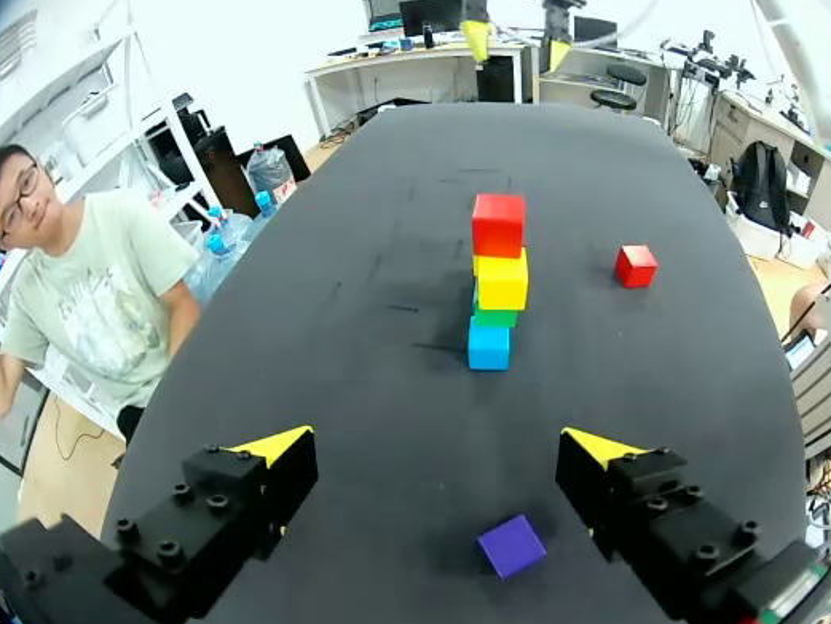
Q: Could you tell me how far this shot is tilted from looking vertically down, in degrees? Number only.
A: 40
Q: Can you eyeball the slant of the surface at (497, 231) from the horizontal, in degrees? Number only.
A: 77
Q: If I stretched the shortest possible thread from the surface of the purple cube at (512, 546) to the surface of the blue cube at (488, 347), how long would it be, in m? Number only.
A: 0.11
